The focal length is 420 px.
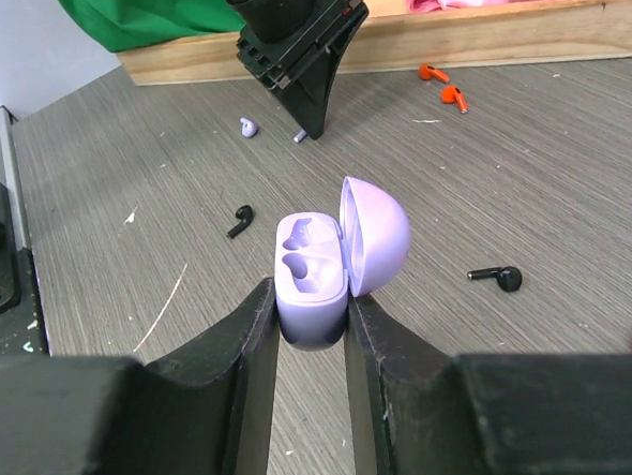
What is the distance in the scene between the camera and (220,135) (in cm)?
44.4

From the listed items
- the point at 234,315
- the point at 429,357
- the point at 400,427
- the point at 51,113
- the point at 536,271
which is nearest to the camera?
the point at 400,427

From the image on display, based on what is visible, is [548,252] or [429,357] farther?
[548,252]

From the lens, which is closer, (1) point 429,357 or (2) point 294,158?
(1) point 429,357

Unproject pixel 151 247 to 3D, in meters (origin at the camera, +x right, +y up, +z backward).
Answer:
(-0.145, -0.008, -0.372)

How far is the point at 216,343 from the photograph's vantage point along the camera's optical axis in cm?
8.9

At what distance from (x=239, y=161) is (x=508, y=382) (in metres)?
0.40

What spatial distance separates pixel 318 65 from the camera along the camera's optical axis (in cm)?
34.4

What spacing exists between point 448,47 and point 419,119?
0.08 metres

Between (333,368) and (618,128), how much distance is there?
28.6 cm

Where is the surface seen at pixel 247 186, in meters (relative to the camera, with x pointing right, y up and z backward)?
(-0.062, 0.047, -0.387)

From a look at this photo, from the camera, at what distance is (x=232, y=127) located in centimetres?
44.8

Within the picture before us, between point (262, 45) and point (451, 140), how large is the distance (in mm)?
173

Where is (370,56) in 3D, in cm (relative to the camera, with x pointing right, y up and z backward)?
(5.6, 18.6, -43.0)

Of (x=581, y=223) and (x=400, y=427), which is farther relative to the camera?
(x=581, y=223)

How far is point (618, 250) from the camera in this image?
266mm

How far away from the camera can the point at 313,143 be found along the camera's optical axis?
400 millimetres

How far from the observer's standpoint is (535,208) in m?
0.30

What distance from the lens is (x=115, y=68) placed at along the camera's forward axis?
608mm

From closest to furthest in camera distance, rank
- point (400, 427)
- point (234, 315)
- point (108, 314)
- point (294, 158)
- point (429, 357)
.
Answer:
point (400, 427), point (429, 357), point (234, 315), point (108, 314), point (294, 158)

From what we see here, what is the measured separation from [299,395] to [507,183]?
216 millimetres

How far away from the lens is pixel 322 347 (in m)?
0.12

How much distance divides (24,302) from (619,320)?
1.484 feet
